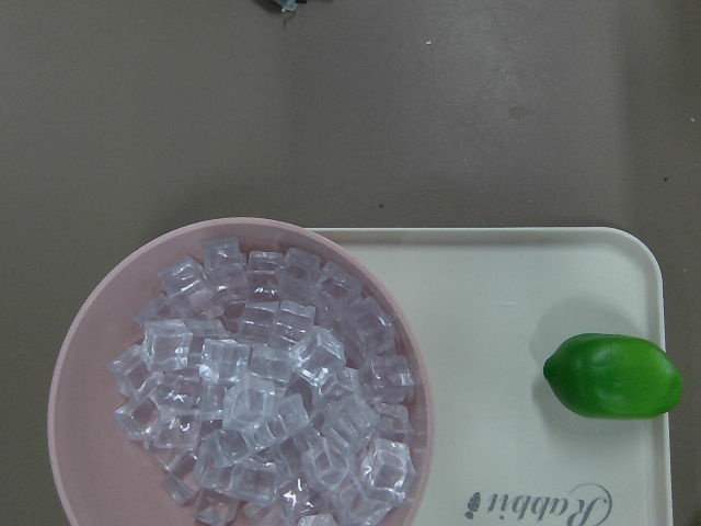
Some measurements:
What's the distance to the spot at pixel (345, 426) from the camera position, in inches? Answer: Estimated at 10.8 inches.
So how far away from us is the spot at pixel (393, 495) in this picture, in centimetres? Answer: It's about 25.2 centimetres away.
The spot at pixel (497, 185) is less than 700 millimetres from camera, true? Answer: Yes.
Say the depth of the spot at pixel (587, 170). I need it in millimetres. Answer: It's roughly 338 millimetres from the lens.
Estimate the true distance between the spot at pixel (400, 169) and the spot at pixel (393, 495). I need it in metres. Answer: I get 0.210 metres.
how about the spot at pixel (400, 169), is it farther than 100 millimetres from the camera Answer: Yes.
